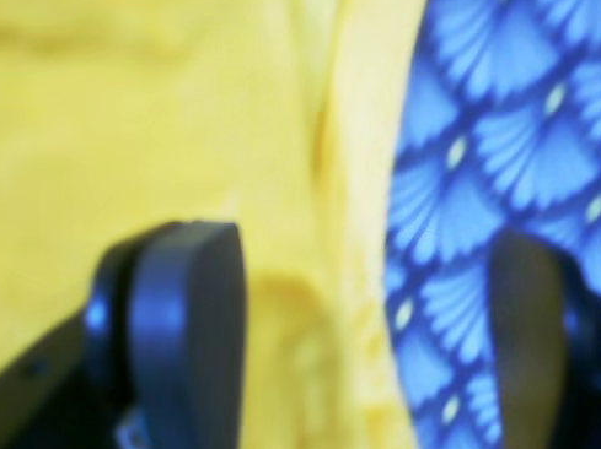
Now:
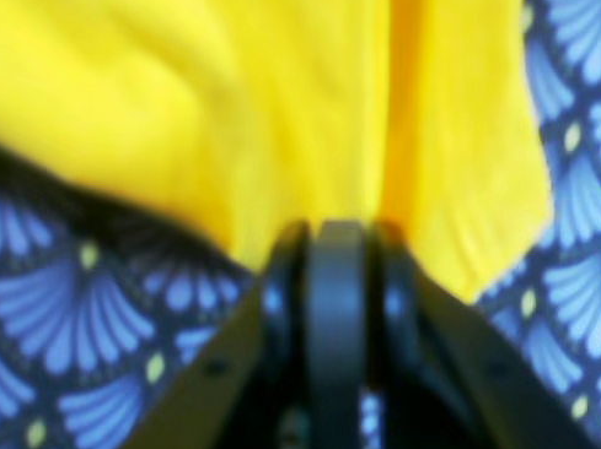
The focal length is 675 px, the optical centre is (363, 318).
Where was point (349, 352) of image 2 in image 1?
moved
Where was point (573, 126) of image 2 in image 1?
out of view
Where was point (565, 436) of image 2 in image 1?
on the gripper
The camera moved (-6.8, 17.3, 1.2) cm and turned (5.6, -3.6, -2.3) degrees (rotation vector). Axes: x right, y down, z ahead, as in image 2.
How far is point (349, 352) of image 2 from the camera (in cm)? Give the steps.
Same point in image 1: it moved, so can't triangulate
Depth by eye ~ 9.3 cm
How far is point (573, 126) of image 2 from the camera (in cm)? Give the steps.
Same point in image 1: out of view, so can't triangulate
Depth by eye ~ 15.6 cm
